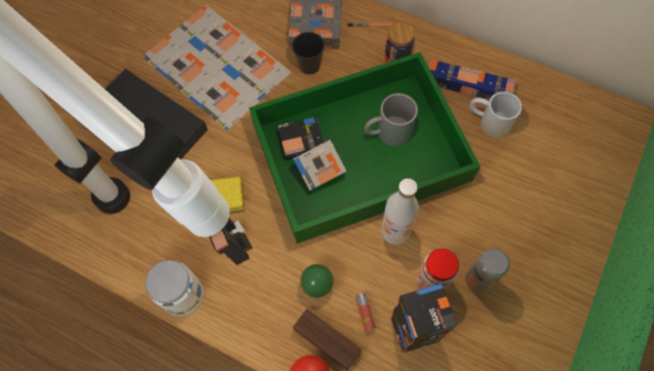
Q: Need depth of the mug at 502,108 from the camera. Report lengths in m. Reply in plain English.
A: About 1.28 meters from the camera.
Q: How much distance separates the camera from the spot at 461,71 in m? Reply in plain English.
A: About 1.30 meters.
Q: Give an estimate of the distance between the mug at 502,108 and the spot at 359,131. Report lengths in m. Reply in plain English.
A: I'd say 0.32 meters.
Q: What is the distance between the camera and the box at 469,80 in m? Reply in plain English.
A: The box at 469,80 sits about 1.29 meters away.
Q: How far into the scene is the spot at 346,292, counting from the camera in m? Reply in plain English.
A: 1.14 meters from the camera.
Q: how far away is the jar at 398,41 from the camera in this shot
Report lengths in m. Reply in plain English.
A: About 1.26 meters.
